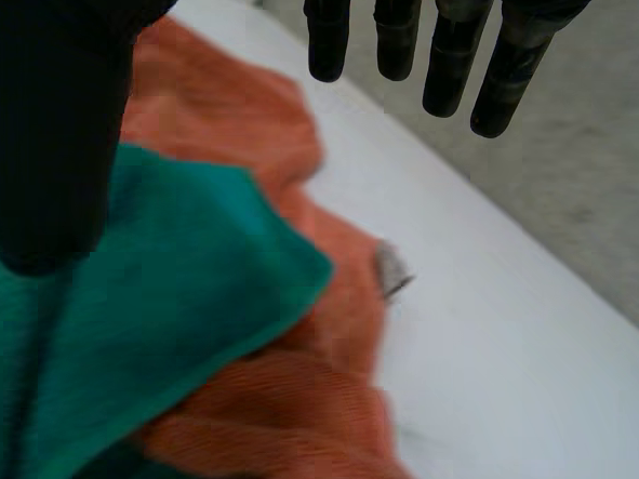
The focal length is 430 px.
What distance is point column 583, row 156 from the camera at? 24.2 inches
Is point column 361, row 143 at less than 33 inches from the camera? Yes
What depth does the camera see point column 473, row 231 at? 22.4 inches
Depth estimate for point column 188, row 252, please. 8.9 inches
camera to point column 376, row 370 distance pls 11.9 inches
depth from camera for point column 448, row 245 19.7 inches
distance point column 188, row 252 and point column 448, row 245 13.8 inches
